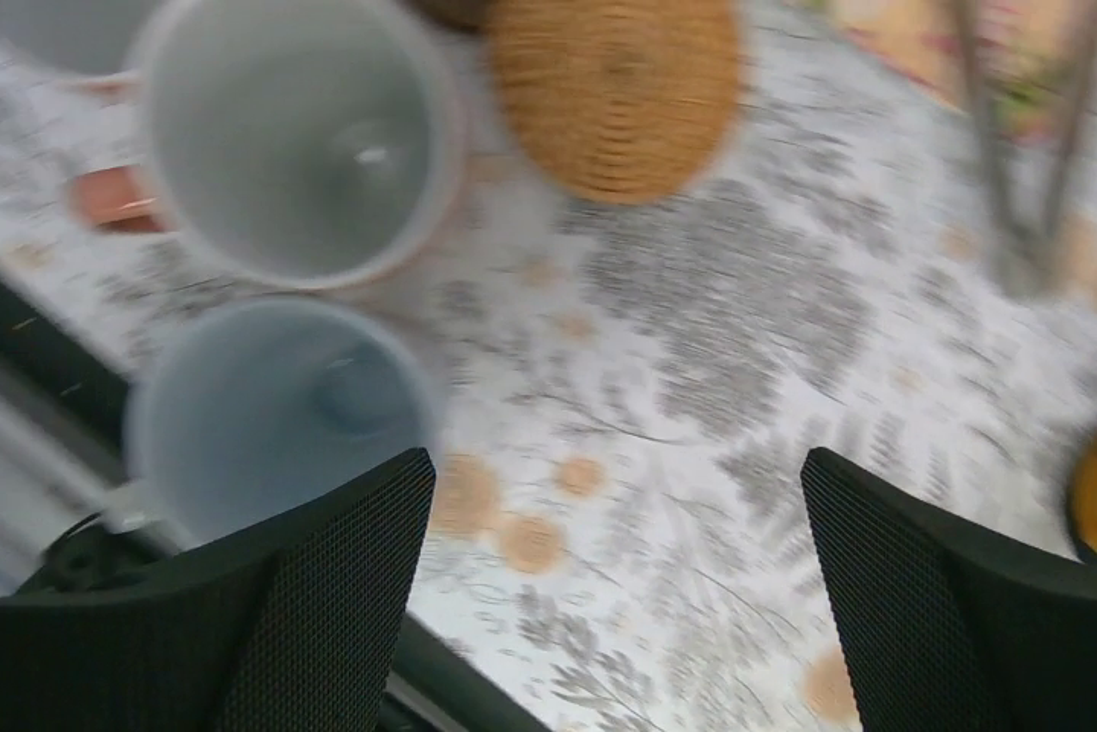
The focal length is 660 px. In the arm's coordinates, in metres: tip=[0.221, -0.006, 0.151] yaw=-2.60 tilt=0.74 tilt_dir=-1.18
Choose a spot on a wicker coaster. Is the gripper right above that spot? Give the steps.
Wicker coaster: pixel (616, 69)
Spot straight below the gripper: (583, 368)
Gap right in the image ≈ 0.013 m
Gap up in the image ≈ 0.123 m
Image right, in the arm's axes = (cos(yaw), sin(yaw)) = (cos(-2.60), sin(-2.60)) = (-0.857, -0.516)
Image up, in the arm's axes = (-sin(yaw), cos(yaw)) = (0.516, -0.857)
Move = gap right × image right + gap up × image up = 0.013 × (-0.857, -0.516) + 0.123 × (0.516, -0.857) = (0.052, -0.112) m
Goal = tip + move = (0.221, -0.006) + (0.052, -0.112) = (0.273, -0.118) m
Length of the move = √(0.052² + (-0.112)²) = 0.123 m
Lined up (within 0.02 m)? 0.123 ≥ 0.02, so no
